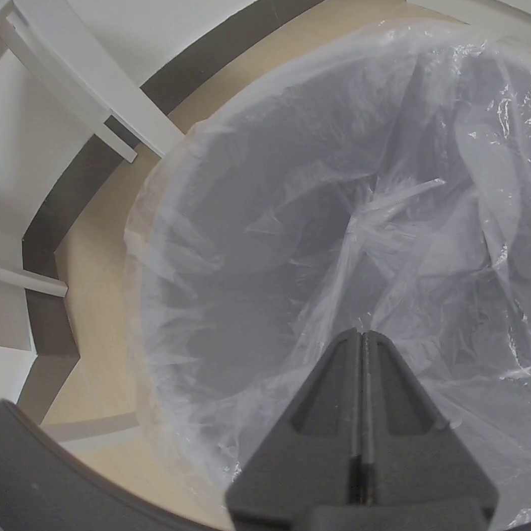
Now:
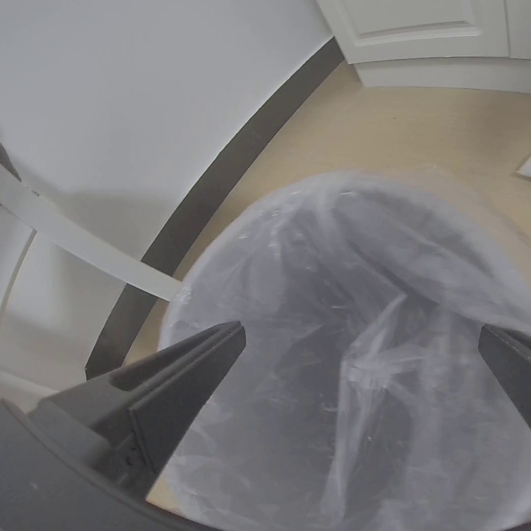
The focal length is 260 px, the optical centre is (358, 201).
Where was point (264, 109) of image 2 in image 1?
out of view
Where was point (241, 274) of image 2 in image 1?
[319, 115]
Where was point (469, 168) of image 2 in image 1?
hidden
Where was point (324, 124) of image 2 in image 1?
[354, 23]
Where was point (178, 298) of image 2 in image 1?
[217, 126]
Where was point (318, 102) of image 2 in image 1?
[351, 0]
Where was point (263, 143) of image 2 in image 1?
[279, 23]
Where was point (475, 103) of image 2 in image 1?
hidden
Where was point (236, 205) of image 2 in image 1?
[233, 79]
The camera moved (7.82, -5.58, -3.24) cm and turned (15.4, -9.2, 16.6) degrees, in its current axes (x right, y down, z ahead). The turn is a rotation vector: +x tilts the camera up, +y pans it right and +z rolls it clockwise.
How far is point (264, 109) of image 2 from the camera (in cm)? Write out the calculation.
Match in image 1: out of view, so can't triangulate
Depth ≈ 70.8 cm
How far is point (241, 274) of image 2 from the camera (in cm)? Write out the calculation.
Match in image 1: (319, 115)
Lens distortion: too large to triangulate
Depth ≈ 17.3 cm
